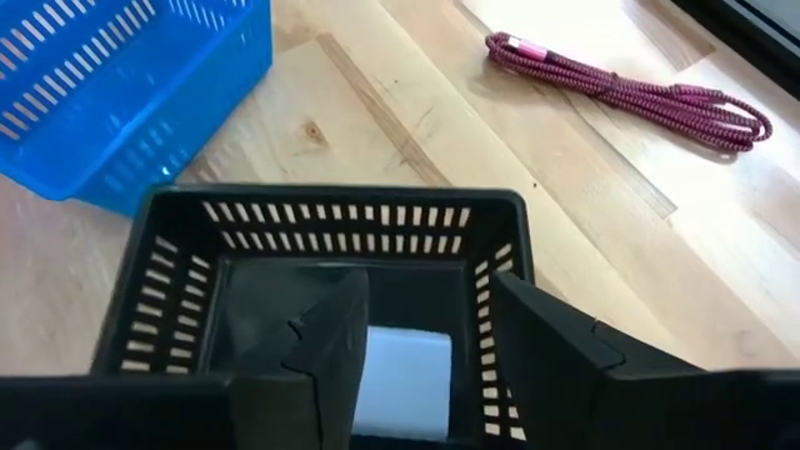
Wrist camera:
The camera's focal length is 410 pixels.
<question>Find the left/right offset of the blue basket at (129, 73) relative to the tips of the gripper. I need it in mm. Tell me briefly.</question>
<answer>180 millimeters to the left, roughly.</answer>
<question>What's the distance from the claw tips to the black basket at (429, 238)? I need it in mm. Tell me briefly.</question>
<answer>84 millimeters in a straight line.</answer>
<question>With 400 millimeters more along my pointing direction, would I still be short of the blue basket at (129, 73)?</question>
<answer>No.</answer>
